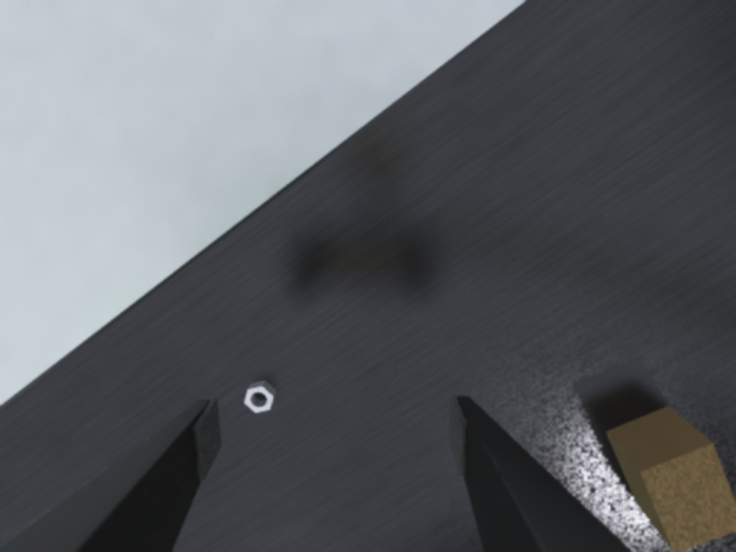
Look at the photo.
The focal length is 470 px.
<question>What is the distance between the camera and the spot at column 312, row 89? (in inches)</question>
<answer>41.1 inches</answer>
<question>Under 20 inches from the camera, the nut near column 258, row 403?</question>
<answer>Yes</answer>
<question>From the viewpoint of this shot, is the block near column 674, row 479 under 4.1 inches away?</question>
<answer>No</answer>
<question>Let me know the depth of the spot at column 58, row 22. (in inches)</question>
<answer>40.2 inches</answer>
<question>From this vantage point, how far off is the spot at column 81, row 278? (in inches)</question>
<answer>45.6 inches</answer>
<question>If I'm looking through this camera, how far away is the spot at column 329, row 360? (in inches)</question>
<answer>9.1 inches</answer>
